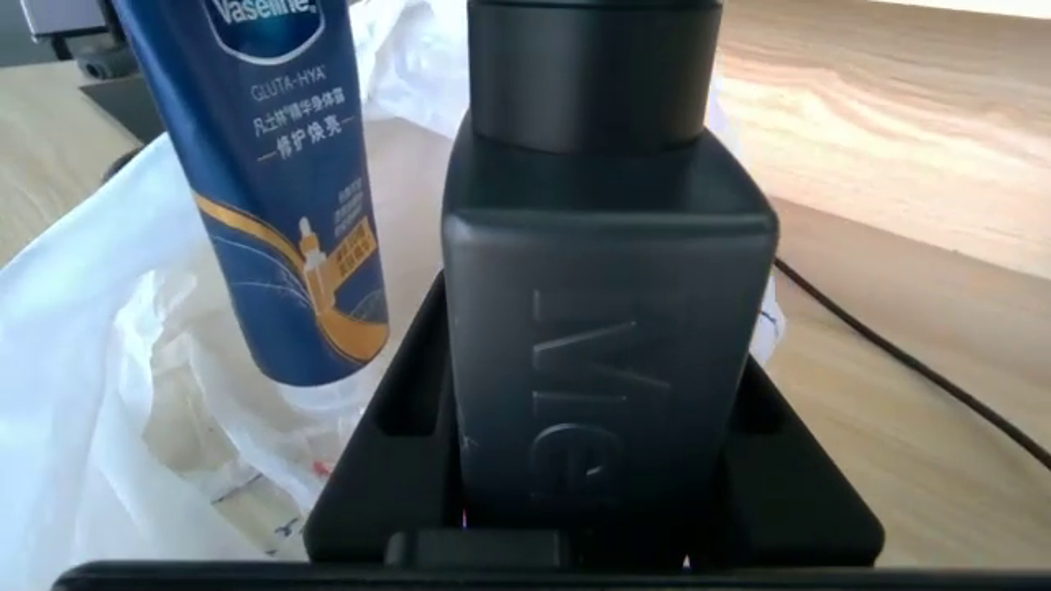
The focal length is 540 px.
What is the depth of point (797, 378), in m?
0.27
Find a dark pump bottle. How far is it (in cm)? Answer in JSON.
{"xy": [611, 220], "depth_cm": 5.3}
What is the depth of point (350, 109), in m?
0.20
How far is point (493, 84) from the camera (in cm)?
6.4
